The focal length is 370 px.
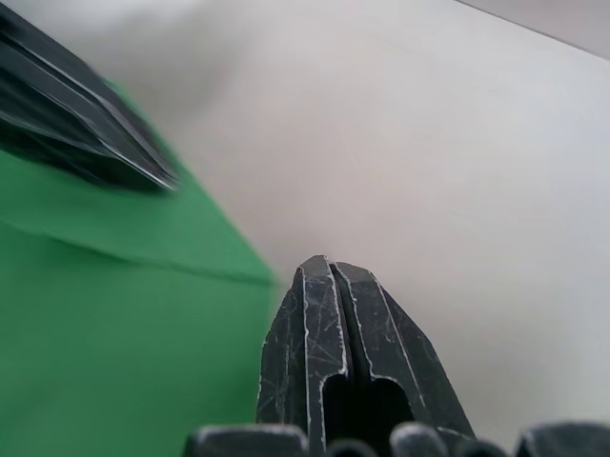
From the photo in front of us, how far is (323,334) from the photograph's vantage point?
0.210ft

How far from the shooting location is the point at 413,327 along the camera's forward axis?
0.223 ft

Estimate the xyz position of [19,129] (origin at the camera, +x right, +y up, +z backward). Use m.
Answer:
(-0.076, 0.026, -0.098)

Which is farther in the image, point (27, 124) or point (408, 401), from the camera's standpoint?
point (27, 124)

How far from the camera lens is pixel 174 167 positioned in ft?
0.417

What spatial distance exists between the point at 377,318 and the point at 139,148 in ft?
0.281

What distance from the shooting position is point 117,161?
0.109m

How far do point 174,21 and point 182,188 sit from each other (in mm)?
96

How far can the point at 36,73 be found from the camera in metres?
0.097

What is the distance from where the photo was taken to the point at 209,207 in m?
0.121

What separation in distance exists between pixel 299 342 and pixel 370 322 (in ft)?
0.043

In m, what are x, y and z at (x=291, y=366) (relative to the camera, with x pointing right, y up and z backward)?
(-0.002, -0.023, -0.061)

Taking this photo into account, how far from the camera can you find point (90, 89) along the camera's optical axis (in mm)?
104

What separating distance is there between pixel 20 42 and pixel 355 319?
113 millimetres

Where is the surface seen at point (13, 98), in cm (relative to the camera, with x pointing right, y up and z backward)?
(-7.4, 3.2, -9.4)

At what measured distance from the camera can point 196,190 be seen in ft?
0.407

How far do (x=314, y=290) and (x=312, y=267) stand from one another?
0.44 inches

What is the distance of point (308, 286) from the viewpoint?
0.244 feet

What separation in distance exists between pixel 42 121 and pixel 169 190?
0.037 m

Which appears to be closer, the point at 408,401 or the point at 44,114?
the point at 408,401
